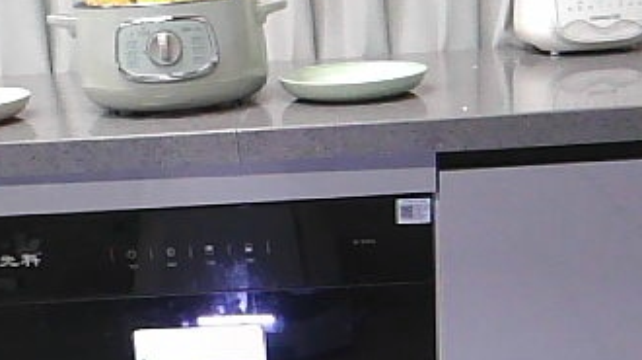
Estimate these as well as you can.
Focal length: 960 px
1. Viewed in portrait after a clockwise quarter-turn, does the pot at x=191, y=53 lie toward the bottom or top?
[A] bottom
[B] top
[B] top
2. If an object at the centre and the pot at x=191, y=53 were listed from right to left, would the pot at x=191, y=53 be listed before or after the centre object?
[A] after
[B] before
[A] after
